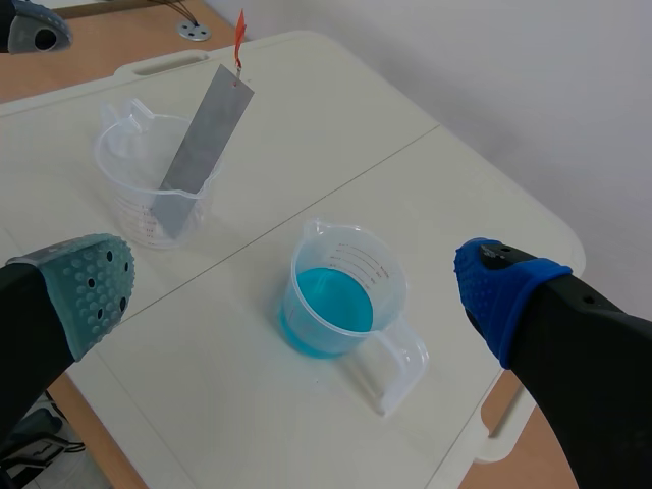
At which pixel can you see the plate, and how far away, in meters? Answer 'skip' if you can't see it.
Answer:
x=204, y=138, 0.322 m
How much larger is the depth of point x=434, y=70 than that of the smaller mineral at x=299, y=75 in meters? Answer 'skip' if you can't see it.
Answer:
skip
